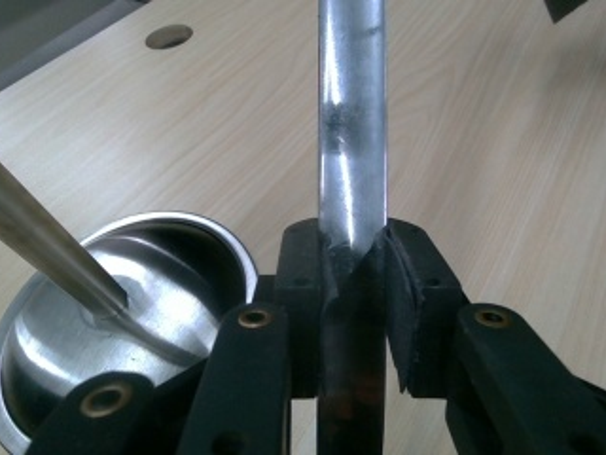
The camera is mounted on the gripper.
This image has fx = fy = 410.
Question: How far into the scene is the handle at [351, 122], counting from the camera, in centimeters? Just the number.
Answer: 9

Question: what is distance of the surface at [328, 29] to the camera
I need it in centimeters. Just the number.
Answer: 9

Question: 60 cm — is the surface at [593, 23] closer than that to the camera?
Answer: yes

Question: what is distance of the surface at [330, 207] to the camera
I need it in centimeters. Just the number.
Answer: 9

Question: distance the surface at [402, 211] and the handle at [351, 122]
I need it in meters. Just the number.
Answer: 0.16

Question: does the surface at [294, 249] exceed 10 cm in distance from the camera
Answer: no

